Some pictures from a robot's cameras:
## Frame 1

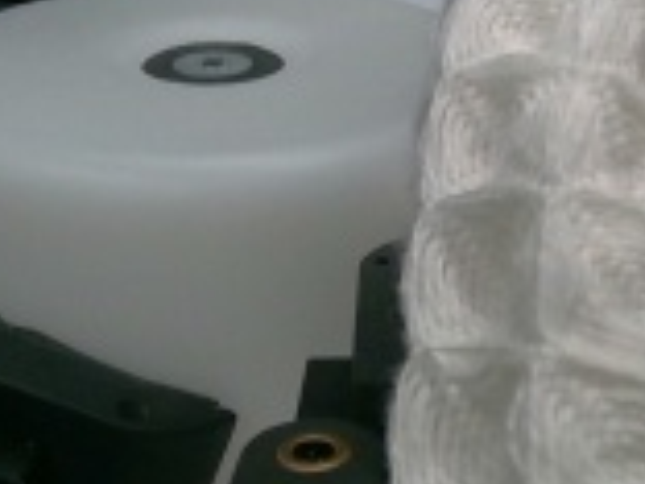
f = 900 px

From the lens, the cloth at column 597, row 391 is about 0.063 meters away.
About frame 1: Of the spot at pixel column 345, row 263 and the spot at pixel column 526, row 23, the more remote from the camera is the spot at pixel column 345, row 263.
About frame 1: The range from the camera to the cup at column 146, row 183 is 0.106 meters.
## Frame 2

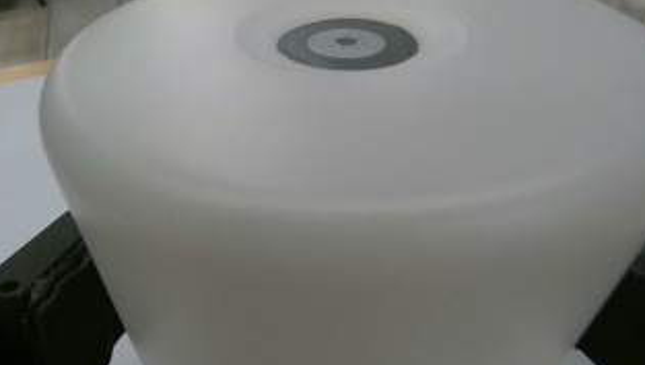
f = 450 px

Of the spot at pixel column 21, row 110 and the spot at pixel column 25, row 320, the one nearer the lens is the spot at pixel column 25, row 320.
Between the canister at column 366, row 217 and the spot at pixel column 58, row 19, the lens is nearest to the canister at column 366, row 217.
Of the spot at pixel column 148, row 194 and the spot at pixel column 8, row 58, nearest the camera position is the spot at pixel column 148, row 194.
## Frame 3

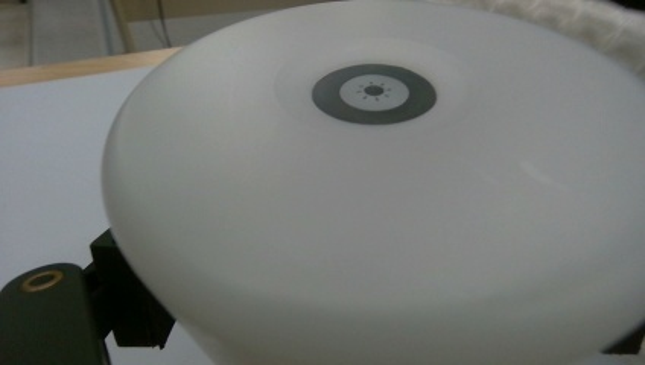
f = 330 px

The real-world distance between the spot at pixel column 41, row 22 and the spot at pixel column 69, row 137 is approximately 2.624 meters.
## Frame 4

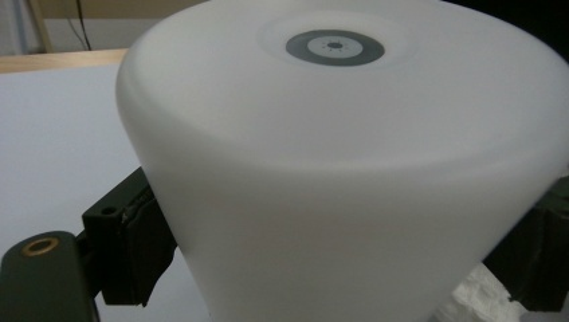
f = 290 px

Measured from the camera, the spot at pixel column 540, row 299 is 0.071 meters away.
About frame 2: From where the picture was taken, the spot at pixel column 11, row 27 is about 2.394 meters away.
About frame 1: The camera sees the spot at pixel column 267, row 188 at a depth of 0.108 meters.
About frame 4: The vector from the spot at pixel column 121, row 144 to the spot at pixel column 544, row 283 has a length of 0.265 meters.
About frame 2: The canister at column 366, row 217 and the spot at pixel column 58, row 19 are 3.020 meters apart.
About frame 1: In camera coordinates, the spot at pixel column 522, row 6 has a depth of 0.082 meters.
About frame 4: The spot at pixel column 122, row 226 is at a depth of 0.067 meters.
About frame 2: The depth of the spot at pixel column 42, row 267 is 0.063 meters.
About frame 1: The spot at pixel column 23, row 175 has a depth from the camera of 0.108 meters.
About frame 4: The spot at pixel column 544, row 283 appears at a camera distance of 0.069 meters.
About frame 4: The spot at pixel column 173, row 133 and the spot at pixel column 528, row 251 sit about 0.084 meters from each other.
